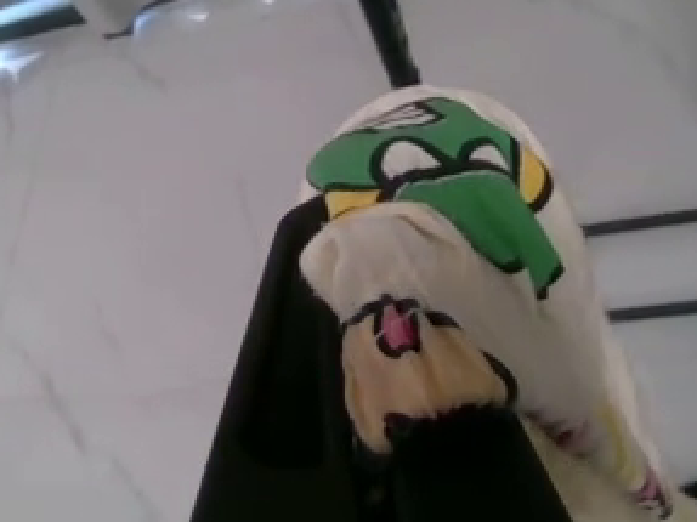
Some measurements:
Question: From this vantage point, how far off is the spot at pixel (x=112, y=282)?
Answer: About 56.6 inches.

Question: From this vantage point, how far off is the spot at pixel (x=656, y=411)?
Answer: About 43.5 inches.

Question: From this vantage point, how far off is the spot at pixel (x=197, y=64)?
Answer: About 63.8 inches.

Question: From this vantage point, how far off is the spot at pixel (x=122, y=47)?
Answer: About 66.6 inches.

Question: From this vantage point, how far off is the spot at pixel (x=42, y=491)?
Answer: About 50.9 inches.

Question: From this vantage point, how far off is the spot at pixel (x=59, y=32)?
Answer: About 68.8 inches.

